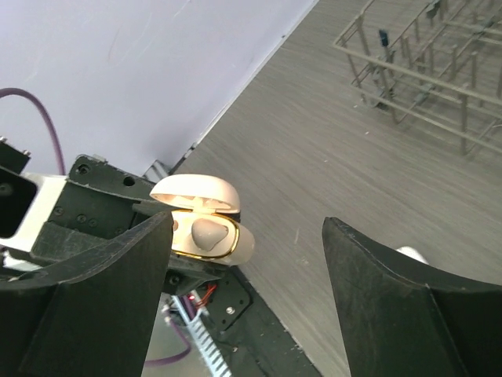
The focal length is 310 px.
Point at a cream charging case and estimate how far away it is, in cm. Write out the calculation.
Pixel: (206, 235)
Edge pixels: (185, 174), (222, 263)
Span in the image = √((222 − 185)² + (263 − 174)²) = 96 px
Actual span ≈ 4.8 cm
Distance from the camera = focal length × actual span / span in the image = 310 × 4.8 / 96 = 15.5 cm
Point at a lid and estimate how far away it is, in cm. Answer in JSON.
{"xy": [199, 192], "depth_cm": 14.6}
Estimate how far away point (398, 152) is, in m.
0.421
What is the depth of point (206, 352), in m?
0.455
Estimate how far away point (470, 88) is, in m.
0.399
